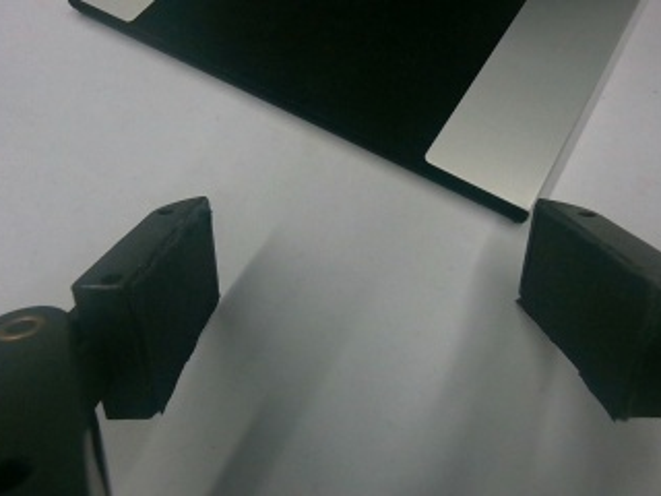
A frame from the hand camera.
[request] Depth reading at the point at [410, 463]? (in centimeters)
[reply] 9.1 centimetres
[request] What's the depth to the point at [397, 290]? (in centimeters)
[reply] 10.6 centimetres
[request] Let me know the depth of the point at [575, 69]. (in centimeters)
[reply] 13.0 centimetres
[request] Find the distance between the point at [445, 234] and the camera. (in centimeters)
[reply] 11.1 centimetres
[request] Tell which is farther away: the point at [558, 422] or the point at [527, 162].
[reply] the point at [527, 162]
